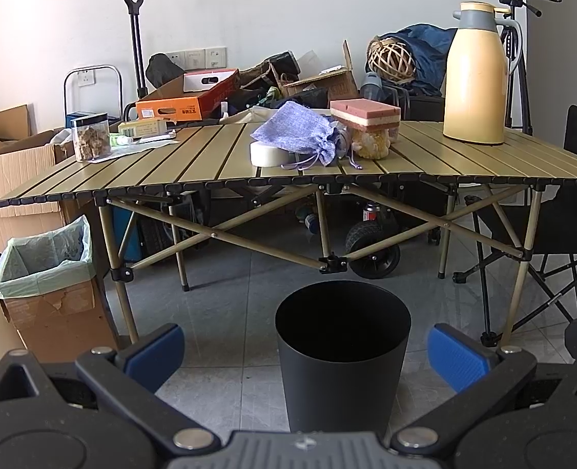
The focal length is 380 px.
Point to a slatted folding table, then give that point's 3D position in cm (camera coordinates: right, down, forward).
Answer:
(488, 164), at (33.6, -11.9, 57.6)

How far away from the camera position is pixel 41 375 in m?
0.074

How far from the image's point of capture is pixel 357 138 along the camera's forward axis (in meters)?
0.579

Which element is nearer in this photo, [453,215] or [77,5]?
[453,215]

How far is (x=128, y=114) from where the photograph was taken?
1.099m

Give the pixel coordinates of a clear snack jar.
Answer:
(91,138)

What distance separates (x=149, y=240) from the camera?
1.270m

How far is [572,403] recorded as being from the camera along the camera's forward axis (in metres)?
0.058

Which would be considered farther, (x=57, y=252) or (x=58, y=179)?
(x=57, y=252)

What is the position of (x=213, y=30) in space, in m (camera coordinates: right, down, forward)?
(-0.317, -0.834, 1.393)

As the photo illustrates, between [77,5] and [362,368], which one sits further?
[77,5]

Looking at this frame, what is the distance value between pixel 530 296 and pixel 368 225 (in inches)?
23.04

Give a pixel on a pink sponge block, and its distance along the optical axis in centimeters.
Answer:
[365, 114], 54.0 centimeters

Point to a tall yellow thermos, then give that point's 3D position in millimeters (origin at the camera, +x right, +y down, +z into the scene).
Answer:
(475, 75), at (384, -330, 674)

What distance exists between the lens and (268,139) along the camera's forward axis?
575 millimetres

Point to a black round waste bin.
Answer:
(344, 354)

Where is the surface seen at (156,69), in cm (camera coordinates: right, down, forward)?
(-53.2, -65.2, 136.4)

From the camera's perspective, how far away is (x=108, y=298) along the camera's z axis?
114.0 centimetres

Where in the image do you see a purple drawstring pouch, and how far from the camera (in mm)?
(296, 135), 585 mm

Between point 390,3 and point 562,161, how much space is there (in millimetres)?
1109

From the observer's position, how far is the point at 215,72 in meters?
1.312

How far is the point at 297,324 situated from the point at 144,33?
4.525 feet

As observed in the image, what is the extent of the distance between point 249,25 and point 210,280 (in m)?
1.015
